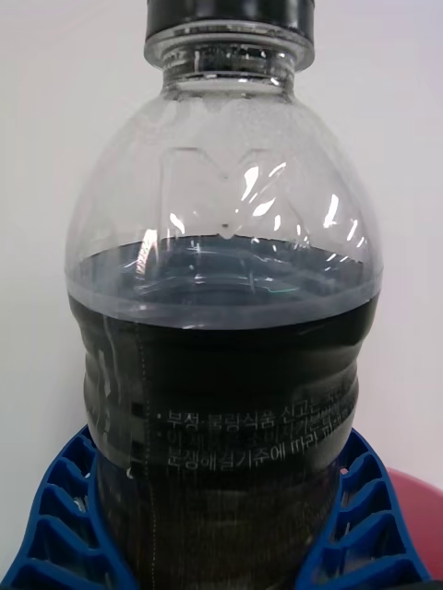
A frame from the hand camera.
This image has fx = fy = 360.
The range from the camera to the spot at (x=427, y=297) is 0.290 metres.
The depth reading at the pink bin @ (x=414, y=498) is 0.273 metres.
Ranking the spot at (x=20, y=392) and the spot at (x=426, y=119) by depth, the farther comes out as the spot at (x=426, y=119).
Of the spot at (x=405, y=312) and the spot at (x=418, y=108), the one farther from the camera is the spot at (x=405, y=312).
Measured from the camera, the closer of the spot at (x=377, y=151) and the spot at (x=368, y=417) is the spot at (x=377, y=151).
